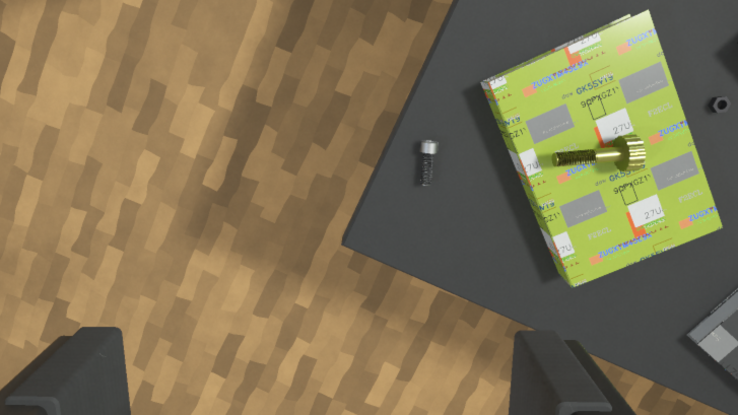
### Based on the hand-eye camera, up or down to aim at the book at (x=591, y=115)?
up

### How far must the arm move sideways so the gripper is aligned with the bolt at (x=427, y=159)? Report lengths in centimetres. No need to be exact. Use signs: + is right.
7

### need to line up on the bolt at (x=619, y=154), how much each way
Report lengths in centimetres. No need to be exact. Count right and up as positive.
21, 0

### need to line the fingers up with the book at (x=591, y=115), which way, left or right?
right

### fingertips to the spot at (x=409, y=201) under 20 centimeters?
no

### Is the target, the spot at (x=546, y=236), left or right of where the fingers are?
right

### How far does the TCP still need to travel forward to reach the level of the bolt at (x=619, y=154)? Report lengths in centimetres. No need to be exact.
27

